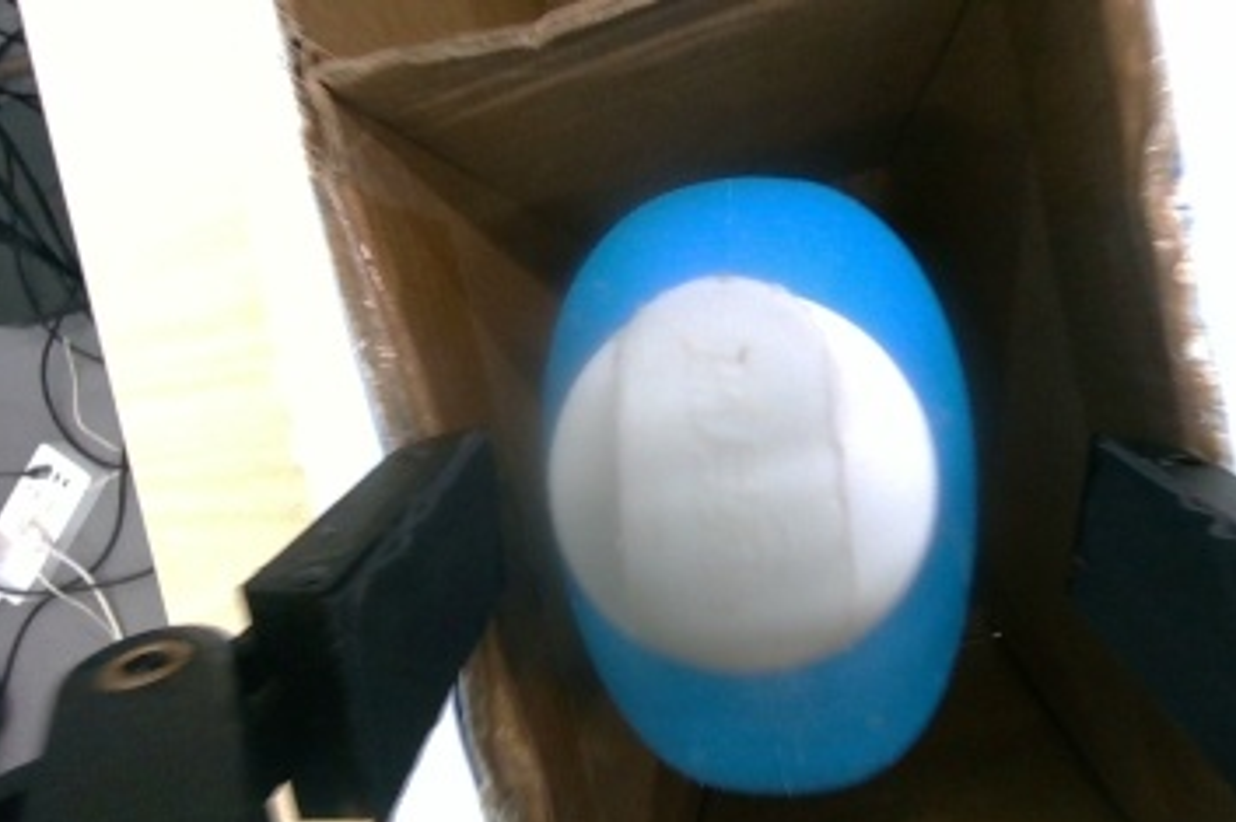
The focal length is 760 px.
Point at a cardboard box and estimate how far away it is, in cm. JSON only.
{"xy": [512, 113], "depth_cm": 11.6}
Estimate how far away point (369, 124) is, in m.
0.104
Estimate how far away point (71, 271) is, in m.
0.984
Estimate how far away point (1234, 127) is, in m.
0.234
